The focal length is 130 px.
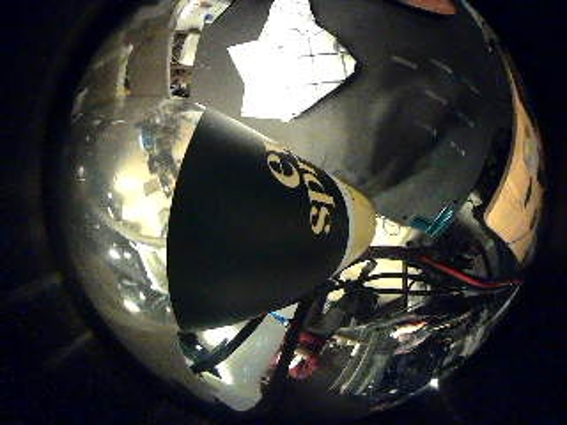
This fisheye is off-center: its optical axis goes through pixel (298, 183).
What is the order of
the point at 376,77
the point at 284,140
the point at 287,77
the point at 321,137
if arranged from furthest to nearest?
the point at 284,140, the point at 321,137, the point at 287,77, the point at 376,77

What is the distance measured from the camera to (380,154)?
241 mm

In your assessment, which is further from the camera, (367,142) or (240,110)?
(240,110)

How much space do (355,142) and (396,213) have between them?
0.621 feet

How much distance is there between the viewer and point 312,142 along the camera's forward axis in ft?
0.988

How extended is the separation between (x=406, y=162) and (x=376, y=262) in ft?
5.473

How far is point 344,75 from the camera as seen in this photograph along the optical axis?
182mm

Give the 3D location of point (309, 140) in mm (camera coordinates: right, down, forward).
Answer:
(16, -93, 303)

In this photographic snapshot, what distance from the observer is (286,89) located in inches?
9.29

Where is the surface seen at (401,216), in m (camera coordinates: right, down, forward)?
(0.231, 0.085, 0.259)

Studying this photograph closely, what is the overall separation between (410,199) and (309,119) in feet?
0.941

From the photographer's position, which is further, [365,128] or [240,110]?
[240,110]

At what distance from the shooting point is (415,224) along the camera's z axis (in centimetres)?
25.5

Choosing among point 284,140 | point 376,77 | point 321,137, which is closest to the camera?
point 376,77

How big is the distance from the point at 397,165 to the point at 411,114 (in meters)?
0.105

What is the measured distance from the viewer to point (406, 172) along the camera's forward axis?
0.225m

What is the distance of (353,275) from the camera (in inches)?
51.59

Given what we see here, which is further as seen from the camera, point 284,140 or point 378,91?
point 284,140

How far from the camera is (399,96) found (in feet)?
0.593

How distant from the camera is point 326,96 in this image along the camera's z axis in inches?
9.67

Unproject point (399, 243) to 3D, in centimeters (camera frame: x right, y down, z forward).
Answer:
(106.4, 69.2, 115.8)

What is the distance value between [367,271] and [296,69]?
6.168 ft

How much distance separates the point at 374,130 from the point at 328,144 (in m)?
0.102
